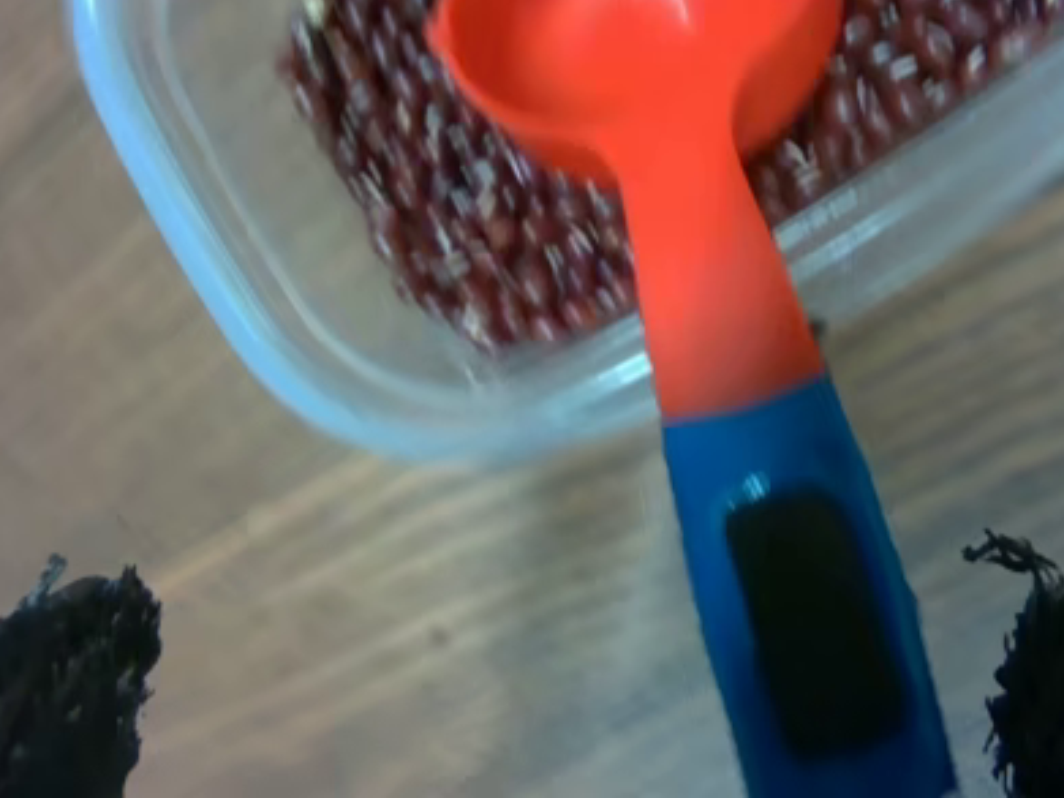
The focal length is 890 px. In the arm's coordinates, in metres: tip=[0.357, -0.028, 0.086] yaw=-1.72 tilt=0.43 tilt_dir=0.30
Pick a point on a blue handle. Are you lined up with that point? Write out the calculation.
Blue handle: pixel (804, 597)
Spot straight below the gripper: (679, 448)
Error right in the picture ≈ 0.022 m
Error up in the picture ≈ 0.005 m (measured in the arm's xy plane; from this camera angle, the point appears below the landing spot)
Picture right, in the arm's axes = (cos(yaw), sin(yaw)) = (cos(-1.72), sin(-1.72)) = (-0.149, -0.989)
Picture up, in the arm's axes = (-sin(yaw), cos(yaw)) = (0.989, -0.149)
Move = error right · picture right + error up · picture up = 0.022 · (-0.149, -0.989) + 0.005 · (0.989, -0.149) = (0.002, -0.023) m
Target = tip + move = (0.357, -0.028) + (0.002, -0.023) = (0.359, -0.051) m
Distance to move = √(0.002² + (-0.023)²) = 0.023 m
Lined up (within 0.02 m)? 0.023 ≥ 0.02, so no
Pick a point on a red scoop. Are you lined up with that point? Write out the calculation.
Red scoop: pixel (640, 4)
Spot straight below the gripper: (679, 448)
Error right in the picture ≈ -0.005 m
Error up in the picture ≈ 0.085 m
Picture right, in the arm's axes = (cos(yaw), sin(yaw)) = (cos(-1.72), sin(-1.72)) = (-0.149, -0.989)
Picture up, in the arm's axes = (-sin(yaw), cos(yaw)) = (0.989, -0.149)
Move = error right · picture right + error up · picture up = -0.005 · (-0.149, -0.989) + 0.085 · (0.989, -0.149) = (0.085, -0.008) m
Target = tip + move = (0.357, -0.028) + (0.085, -0.008) = (0.442, -0.036) m
Distance to move = √(0.085² + (-0.008)²) = 0.085 m
Lined up (within 0.02 m)? 0.085 ≥ 0.02, so no
